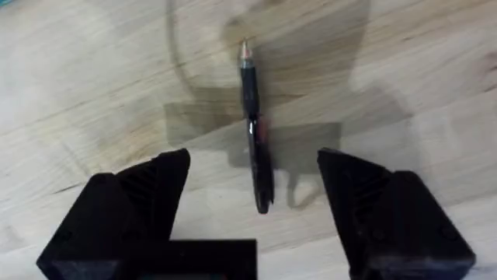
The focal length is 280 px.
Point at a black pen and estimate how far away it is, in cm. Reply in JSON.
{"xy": [255, 140], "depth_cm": 22.1}
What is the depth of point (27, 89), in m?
0.231
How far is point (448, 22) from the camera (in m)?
0.180
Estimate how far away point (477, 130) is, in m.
0.207
